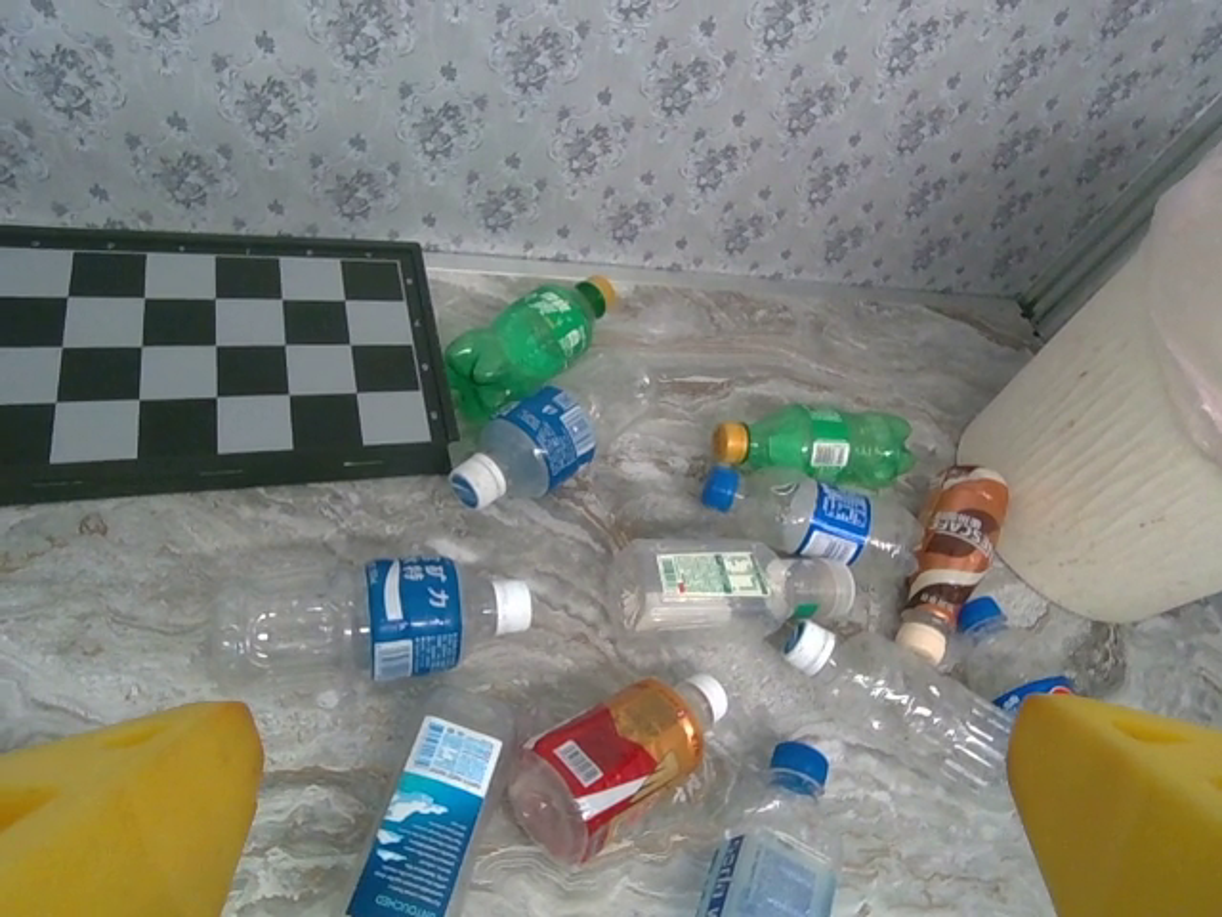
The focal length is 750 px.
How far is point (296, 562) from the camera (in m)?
0.443
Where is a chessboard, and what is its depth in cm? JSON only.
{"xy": [210, 354], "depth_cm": 45.6}
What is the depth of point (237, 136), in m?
0.521
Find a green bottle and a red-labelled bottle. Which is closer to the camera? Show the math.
Green bottle: pixel (526, 344), depth ≈ 51.9 cm
Red-labelled bottle: pixel (611, 755), depth ≈ 37.3 cm
Comparison: 37.3 < 51.9
Closer to the camera: red-labelled bottle
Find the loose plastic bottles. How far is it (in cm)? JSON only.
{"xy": [716, 583], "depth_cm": 45.2}
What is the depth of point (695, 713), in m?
0.427
